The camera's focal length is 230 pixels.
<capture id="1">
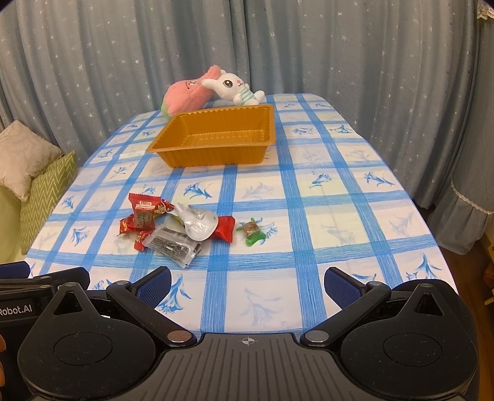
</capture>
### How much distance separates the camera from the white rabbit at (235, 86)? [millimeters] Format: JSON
{"result_mm": 658}

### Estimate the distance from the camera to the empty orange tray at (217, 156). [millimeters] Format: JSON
{"result_mm": 473}

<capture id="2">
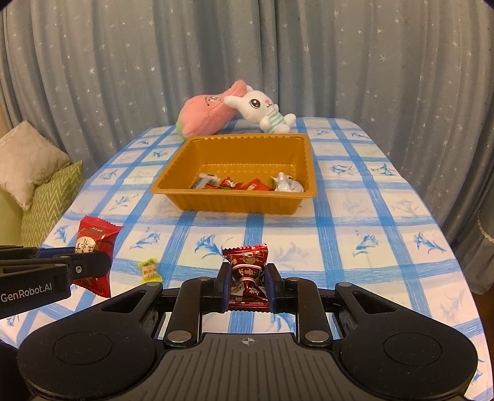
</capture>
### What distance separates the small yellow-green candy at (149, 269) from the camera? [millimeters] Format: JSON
{"result_mm": 302}

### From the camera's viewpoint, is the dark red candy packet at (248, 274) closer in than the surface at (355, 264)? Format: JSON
{"result": true}

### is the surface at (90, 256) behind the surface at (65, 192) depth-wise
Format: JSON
{"result": false}

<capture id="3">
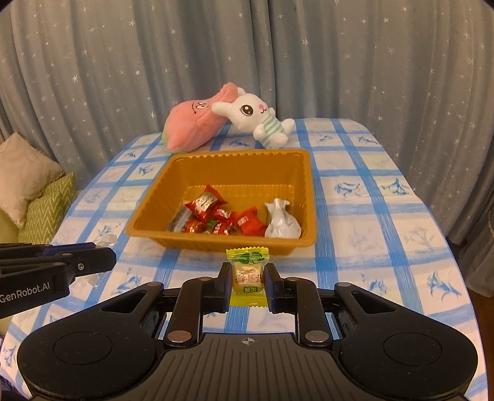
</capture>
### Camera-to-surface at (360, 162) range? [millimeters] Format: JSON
{"result_mm": 481}

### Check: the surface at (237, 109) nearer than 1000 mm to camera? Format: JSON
{"result": true}

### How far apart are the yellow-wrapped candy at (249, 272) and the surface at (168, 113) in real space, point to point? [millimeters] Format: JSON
{"result_mm": 808}

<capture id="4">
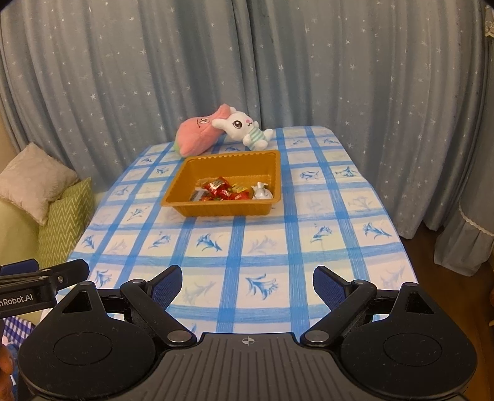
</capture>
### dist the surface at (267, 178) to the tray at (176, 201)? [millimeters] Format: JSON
{"result_mm": 248}

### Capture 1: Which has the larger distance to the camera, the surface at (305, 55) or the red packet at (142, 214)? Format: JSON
{"result": "surface at (305, 55)"}

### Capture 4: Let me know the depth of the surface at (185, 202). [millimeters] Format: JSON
{"result_mm": 499}

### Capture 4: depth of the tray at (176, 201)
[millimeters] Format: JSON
{"result_mm": 555}

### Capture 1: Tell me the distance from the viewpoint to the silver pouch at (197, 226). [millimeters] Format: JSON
{"result_mm": 327}

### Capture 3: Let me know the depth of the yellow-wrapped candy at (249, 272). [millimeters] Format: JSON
{"result_mm": 137}

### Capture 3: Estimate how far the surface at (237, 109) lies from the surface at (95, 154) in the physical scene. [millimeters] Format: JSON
{"result_mm": 785}

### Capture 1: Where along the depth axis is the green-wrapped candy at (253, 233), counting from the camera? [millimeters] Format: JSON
{"result_mm": 330}

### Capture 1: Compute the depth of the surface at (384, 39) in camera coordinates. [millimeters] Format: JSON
{"result_mm": 737}

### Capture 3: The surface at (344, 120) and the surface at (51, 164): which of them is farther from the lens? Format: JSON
{"result": "surface at (51, 164)"}

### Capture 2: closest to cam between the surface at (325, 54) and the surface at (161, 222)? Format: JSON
{"result": "surface at (161, 222)"}

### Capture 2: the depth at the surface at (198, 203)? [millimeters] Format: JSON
{"result_mm": 397}

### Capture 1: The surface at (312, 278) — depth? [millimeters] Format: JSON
{"result_mm": 275}

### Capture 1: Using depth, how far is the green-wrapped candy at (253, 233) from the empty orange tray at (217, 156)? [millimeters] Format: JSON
{"result_mm": 209}

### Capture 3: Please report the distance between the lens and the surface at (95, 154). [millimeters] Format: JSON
{"result_mm": 900}

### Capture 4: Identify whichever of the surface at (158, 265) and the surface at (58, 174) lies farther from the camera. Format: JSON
{"result": "surface at (58, 174)"}

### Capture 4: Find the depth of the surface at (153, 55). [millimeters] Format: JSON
{"result_mm": 796}

